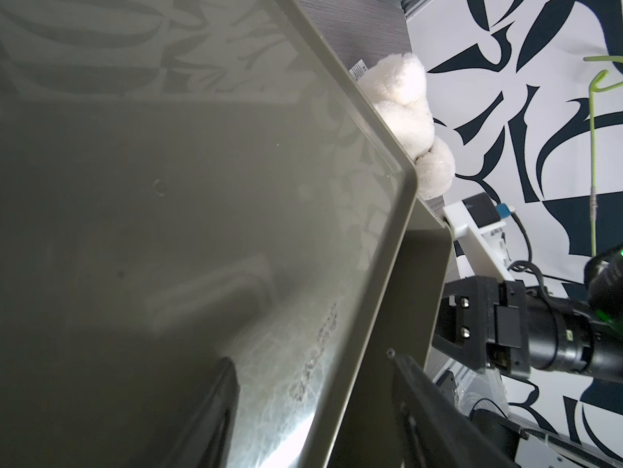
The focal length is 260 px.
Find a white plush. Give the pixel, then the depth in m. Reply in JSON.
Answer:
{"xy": [406, 101], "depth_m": 0.357}

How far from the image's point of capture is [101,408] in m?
0.076

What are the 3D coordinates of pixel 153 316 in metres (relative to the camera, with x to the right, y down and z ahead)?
(-0.051, 0.025, 0.084)

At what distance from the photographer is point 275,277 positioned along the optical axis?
0.111 metres

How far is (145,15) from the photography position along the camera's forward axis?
0.086 metres

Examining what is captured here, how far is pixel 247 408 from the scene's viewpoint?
4.00 inches

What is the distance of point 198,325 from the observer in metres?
0.092

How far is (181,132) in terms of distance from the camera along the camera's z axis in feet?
0.303

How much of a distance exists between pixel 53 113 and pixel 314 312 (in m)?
0.111

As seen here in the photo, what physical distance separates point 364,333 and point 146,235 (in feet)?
0.343

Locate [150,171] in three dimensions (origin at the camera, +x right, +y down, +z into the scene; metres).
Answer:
(-0.054, -0.020, 0.086)

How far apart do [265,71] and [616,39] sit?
62.2 centimetres

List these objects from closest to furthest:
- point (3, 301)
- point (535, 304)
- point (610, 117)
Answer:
point (3, 301)
point (535, 304)
point (610, 117)

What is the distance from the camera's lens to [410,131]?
0.356 m

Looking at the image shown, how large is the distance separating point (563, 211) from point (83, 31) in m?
0.720

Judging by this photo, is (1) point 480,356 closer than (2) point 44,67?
No

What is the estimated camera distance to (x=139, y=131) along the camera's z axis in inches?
3.33

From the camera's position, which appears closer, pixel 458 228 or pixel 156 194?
pixel 156 194
